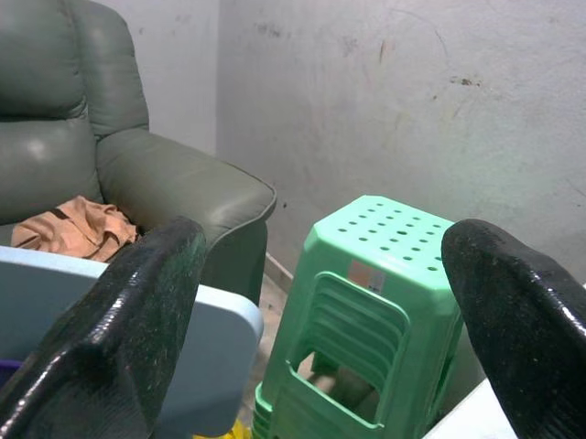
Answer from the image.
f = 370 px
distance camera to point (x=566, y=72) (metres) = 0.614
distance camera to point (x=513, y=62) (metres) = 0.669
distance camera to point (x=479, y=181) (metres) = 0.750
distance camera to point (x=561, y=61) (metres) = 0.615
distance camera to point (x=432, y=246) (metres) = 0.636
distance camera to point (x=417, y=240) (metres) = 0.650
